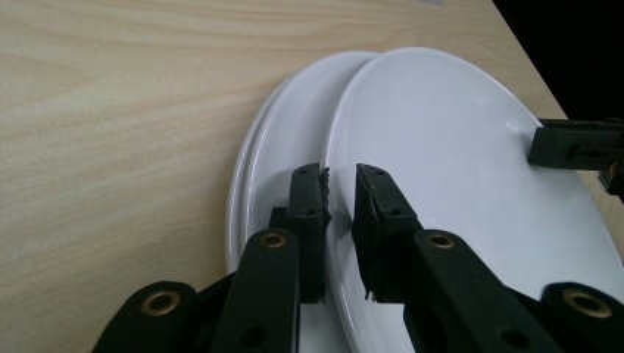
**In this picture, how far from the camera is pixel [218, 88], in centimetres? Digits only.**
13.2

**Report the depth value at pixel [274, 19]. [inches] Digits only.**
6.6

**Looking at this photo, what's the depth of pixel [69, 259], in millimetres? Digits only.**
84

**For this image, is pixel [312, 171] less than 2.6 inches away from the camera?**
no

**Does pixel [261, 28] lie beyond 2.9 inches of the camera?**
yes

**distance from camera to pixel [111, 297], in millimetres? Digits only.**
86

